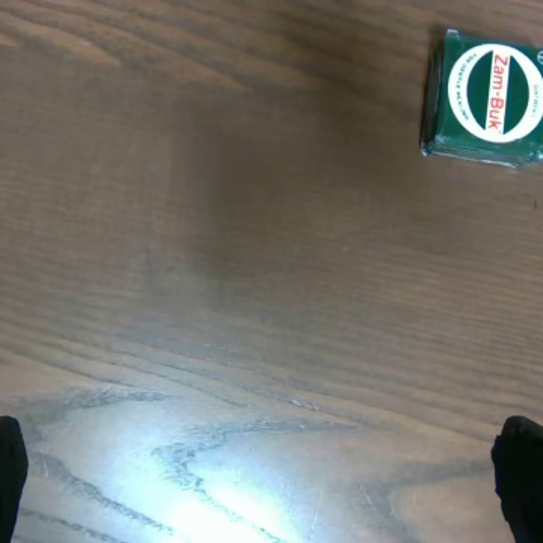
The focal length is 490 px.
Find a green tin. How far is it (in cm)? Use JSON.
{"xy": [487, 91], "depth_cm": 26.5}
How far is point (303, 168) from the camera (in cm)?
28.6
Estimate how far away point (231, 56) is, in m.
0.290
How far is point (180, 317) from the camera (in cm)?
27.9
